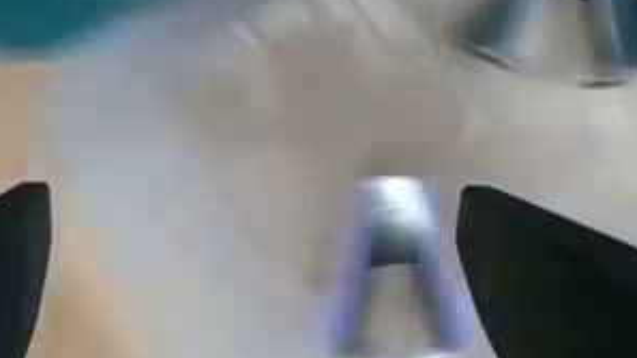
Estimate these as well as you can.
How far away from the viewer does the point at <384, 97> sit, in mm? 234 millimeters
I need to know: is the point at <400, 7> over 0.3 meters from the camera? No
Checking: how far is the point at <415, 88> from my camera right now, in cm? 23.3 centimeters
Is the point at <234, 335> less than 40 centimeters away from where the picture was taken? Yes
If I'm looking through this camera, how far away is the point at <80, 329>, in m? 0.245 meters
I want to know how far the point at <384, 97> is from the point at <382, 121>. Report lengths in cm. 0.8 centimeters
